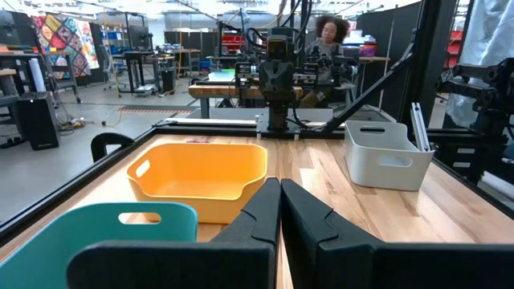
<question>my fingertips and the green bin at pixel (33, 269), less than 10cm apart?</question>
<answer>no</answer>
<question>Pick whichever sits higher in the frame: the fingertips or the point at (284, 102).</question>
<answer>the point at (284, 102)</answer>
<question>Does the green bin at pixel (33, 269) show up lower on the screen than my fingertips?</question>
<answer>yes</answer>
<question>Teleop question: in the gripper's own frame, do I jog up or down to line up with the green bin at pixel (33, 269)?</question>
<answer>down</answer>
